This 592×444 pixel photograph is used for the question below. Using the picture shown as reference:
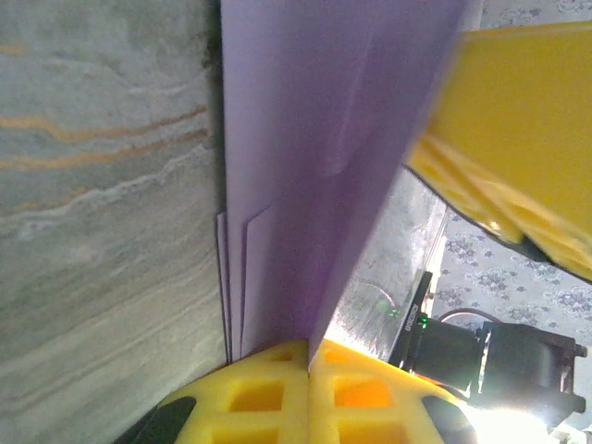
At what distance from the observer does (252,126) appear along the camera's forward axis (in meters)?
0.064

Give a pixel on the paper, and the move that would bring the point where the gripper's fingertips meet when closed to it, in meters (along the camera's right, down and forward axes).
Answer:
(306, 139), offset (0.000, -0.052, -0.018)

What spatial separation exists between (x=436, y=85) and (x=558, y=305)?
71.9 centimetres

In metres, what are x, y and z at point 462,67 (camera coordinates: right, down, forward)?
(0.025, -0.024, 0.057)

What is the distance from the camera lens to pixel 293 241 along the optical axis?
0.267 feet

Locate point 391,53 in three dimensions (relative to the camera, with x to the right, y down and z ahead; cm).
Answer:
(1.8, -3.3, 7.0)

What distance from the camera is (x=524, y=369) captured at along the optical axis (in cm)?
32.3

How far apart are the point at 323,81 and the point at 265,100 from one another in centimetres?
1.5

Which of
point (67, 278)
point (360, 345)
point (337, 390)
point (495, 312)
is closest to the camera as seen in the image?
point (67, 278)

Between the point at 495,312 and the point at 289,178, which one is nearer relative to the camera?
the point at 289,178

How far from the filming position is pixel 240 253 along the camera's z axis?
7.2cm

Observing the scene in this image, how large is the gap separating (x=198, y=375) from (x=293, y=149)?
4.8 cm

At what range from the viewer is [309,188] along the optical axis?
8.0cm

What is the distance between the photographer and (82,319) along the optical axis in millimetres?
46

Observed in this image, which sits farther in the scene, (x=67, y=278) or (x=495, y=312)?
(x=495, y=312)

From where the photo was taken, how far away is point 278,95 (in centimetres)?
6.6

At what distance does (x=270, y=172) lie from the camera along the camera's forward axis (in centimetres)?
7.0

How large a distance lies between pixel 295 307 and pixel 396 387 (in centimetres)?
3.1
